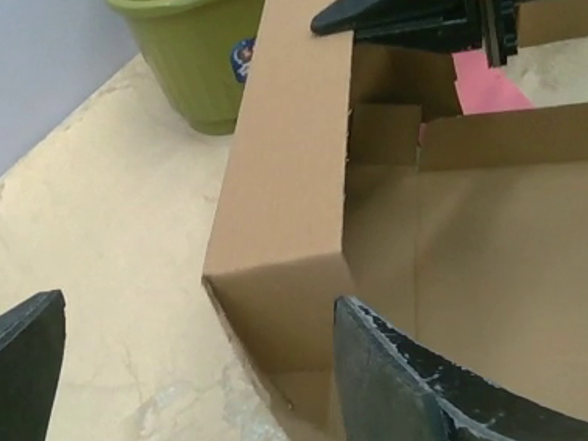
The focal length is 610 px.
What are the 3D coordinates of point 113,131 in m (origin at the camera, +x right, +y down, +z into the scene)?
(-0.203, -0.100, 0.662)

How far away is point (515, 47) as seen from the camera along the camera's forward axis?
33.3 cm

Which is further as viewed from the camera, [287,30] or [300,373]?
[287,30]

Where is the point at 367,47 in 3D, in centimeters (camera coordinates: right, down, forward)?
(5.1, -12.2, 43.2)

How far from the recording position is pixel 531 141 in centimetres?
43.6

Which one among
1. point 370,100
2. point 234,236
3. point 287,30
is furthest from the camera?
point 370,100

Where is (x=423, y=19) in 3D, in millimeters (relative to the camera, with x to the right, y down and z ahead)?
(67, -106, 324)

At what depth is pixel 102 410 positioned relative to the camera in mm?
442

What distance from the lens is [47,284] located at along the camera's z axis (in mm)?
534

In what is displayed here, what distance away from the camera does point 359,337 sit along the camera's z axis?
0.402ft

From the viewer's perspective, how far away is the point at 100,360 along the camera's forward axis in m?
0.470

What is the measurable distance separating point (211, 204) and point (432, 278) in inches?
8.95

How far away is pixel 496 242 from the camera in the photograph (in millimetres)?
417

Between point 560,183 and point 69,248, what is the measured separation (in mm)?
415

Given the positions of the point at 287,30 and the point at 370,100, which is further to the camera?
the point at 370,100

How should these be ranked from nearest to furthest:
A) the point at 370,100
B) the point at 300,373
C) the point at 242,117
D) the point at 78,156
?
1. the point at 300,373
2. the point at 242,117
3. the point at 370,100
4. the point at 78,156

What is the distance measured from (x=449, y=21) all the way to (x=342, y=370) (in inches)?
9.37

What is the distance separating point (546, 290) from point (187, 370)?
0.821 feet

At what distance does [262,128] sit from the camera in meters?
0.299

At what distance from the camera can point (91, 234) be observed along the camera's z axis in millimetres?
564

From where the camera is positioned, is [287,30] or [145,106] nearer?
[287,30]

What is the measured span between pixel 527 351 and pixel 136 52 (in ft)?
1.941

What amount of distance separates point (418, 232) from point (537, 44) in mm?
285
